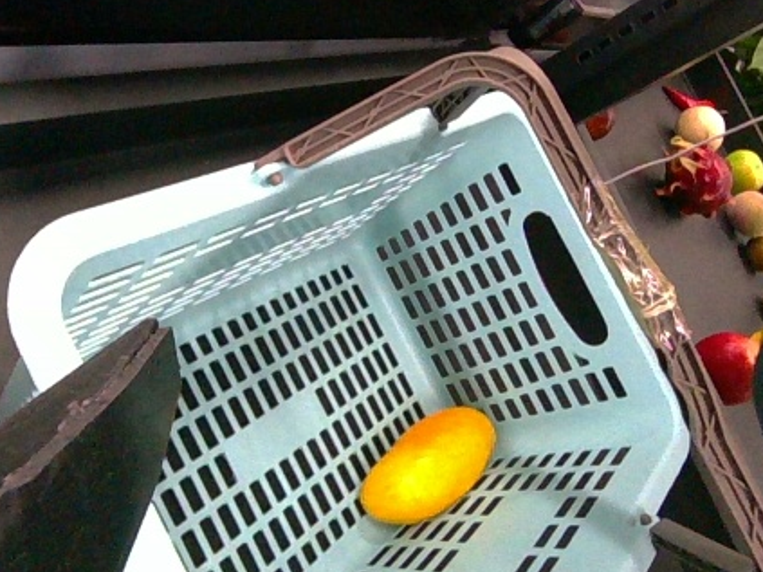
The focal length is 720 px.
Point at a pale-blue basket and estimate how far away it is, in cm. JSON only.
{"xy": [578, 388], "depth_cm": 54.8}
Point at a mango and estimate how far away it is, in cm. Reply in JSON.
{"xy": [432, 466], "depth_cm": 51.9}
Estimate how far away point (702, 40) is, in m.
0.722
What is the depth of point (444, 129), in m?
0.432
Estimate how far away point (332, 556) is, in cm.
49.4
